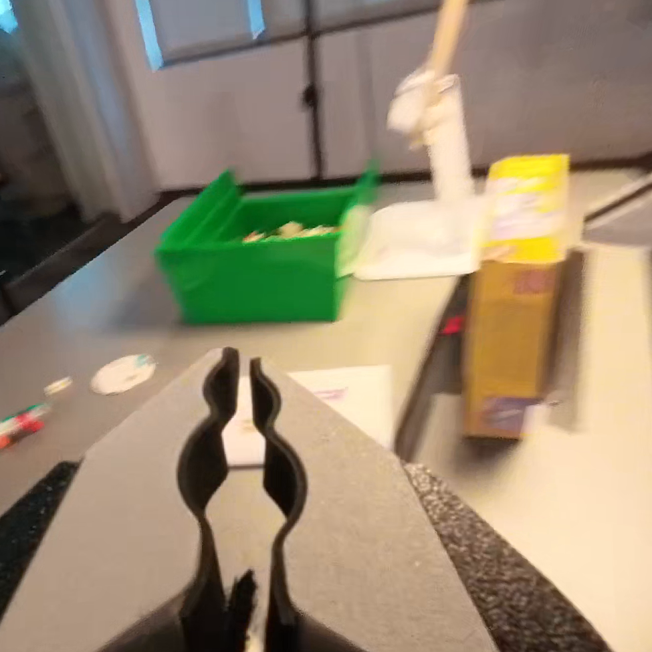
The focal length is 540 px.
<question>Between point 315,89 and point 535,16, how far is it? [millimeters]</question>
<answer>It comes to 1969 millimeters.</answer>
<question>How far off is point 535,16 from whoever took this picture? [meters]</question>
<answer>Around 2.774 meters.</answer>
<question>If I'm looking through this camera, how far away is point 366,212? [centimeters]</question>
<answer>Approximately 73.4 centimeters.</answer>
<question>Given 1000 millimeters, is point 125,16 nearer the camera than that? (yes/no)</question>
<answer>No</answer>
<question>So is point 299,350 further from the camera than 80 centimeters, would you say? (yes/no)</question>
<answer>No</answer>
